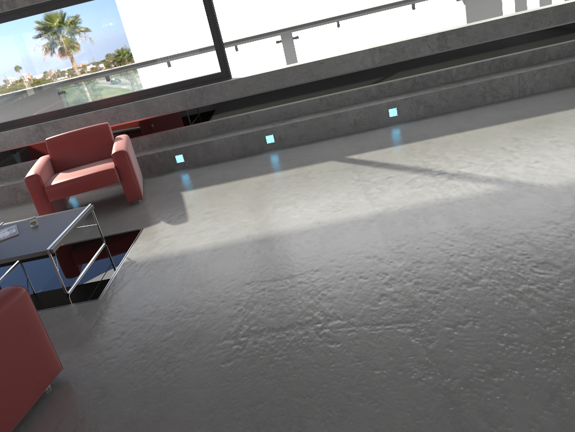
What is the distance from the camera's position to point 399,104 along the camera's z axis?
7.08 meters

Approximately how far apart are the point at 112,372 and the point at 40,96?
5.60m

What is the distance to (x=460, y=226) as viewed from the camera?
4.10 m

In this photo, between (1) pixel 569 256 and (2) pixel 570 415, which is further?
(1) pixel 569 256

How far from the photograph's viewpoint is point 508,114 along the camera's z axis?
21.1 feet

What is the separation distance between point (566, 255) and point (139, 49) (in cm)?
601

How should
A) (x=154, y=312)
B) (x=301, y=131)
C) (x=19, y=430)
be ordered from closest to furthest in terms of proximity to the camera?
(x=19, y=430) → (x=154, y=312) → (x=301, y=131)

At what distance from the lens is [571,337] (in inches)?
108

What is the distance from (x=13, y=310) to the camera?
3.03 metres

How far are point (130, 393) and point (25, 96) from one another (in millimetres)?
5976

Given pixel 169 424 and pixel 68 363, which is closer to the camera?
pixel 169 424

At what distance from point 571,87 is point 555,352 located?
210 inches

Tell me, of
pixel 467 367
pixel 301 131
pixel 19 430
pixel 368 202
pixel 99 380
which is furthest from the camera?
pixel 301 131

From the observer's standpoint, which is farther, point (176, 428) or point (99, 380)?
point (99, 380)

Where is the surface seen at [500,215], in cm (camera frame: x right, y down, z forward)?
(161, 0, 411)

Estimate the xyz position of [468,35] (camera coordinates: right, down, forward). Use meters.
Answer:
(2.37, -2.35, 7.12)

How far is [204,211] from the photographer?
565cm

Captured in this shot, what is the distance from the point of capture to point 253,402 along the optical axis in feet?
9.19

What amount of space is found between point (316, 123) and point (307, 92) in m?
0.53

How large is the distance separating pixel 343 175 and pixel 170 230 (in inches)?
74.1

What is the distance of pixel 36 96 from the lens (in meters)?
7.62

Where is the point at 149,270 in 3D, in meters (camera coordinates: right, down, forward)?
(-1.17, 0.46, 4.58)

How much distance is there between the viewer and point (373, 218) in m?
4.57
